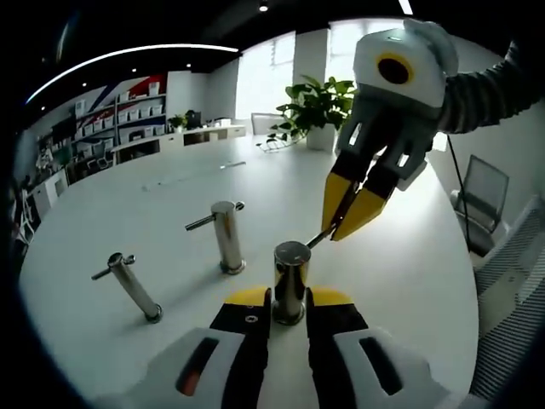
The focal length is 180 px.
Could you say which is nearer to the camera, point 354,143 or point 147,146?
point 354,143

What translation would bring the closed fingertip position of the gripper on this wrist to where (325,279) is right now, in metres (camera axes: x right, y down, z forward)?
(0.035, 0.007, 0.042)

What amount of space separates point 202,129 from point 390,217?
338.8 centimetres

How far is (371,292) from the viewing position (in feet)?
0.46

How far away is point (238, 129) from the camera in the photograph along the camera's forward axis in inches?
119.31

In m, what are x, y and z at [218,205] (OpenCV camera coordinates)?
(-0.051, -0.002, 0.135)

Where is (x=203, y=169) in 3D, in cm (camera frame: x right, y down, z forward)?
(-22.3, -10.9, 45.2)

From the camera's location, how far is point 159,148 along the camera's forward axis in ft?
7.00

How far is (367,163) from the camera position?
5.25 inches

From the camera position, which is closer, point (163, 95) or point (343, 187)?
point (343, 187)

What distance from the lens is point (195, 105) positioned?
13.936 ft

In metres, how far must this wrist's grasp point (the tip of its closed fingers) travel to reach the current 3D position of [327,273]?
0.06

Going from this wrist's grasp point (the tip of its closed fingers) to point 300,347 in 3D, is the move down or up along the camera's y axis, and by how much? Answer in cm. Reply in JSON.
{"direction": "down", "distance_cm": 3.7}

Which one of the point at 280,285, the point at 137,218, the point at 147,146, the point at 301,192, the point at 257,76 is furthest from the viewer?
the point at 147,146

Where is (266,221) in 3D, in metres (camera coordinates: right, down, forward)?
(-0.024, 0.016, 0.242)

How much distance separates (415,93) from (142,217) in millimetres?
361

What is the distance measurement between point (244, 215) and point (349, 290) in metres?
0.17

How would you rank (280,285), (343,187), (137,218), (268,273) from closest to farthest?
(280,285) → (343,187) → (268,273) → (137,218)

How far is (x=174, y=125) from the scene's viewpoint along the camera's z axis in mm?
2505

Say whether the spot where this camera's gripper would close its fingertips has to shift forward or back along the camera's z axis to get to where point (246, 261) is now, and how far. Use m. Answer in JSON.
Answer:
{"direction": "forward", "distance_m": 0.058}

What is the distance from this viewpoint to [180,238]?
19.4 cm

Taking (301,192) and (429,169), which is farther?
(429,169)

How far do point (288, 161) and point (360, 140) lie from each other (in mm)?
427

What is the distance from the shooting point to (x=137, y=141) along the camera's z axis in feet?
7.26

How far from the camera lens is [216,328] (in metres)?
0.06

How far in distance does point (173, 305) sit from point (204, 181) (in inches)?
11.65

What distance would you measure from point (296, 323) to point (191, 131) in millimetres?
3316
